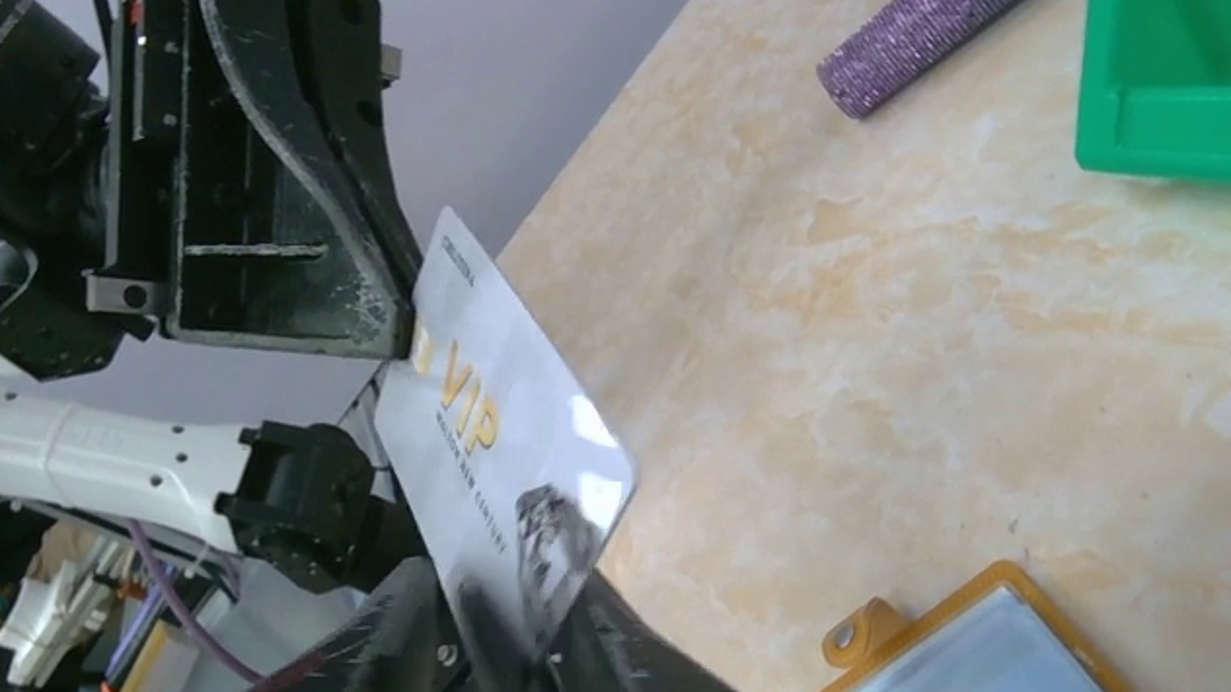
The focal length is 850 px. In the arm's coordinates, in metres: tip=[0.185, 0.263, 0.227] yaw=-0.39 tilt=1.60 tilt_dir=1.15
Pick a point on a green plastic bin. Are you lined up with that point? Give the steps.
Green plastic bin: at (1210, 104)
Where the gripper would land if it went straight down: (498, 572)
Offset right in the picture ≈ 0.158 m
Offset up in the picture ≈ 0.175 m
Picture right, in the arm's axes = (cos(yaw), sin(yaw)) = (cos(-0.39), sin(-0.39)) = (0.925, -0.380)
Picture up, in the arm's axes = (-sin(yaw), cos(yaw)) = (0.380, 0.925)
Move = offset right × picture right + offset up × picture up = 0.158 × (0.925, -0.380) + 0.175 × (0.380, 0.925) = (0.213, 0.102) m
New position = tip + move = (0.185, 0.263) + (0.213, 0.102) = (0.398, 0.365) m
Length of the move = √(0.213² + 0.102²) = 0.236 m
Lined up (within 0.02 m)? 0.236 ≥ 0.02, so no
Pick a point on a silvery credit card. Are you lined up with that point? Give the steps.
Silvery credit card: at (511, 461)
Where the gripper would land if it went straight down: (498, 572)
Offset right in the picture ≈ 0.018 m
Offset up in the picture ≈ 0.007 m
Picture right, in the arm's axes = (cos(yaw), sin(yaw)) = (cos(-0.39), sin(-0.39)) = (0.925, -0.380)
Picture up, in the arm's axes = (-sin(yaw), cos(yaw)) = (0.380, 0.925)
Move = offset right × picture right + offset up × picture up = 0.018 × (0.925, -0.380) + 0.007 × (0.380, 0.925) = (0.019, 0.000) m
New position = tip + move = (0.185, 0.263) + (0.019, 0.000) = (0.204, 0.263) m
Length of the move = √(0.019² + 0.000²) = 0.019 m
Lined up (within 0.02 m)? 0.019 < 0.02, so yes
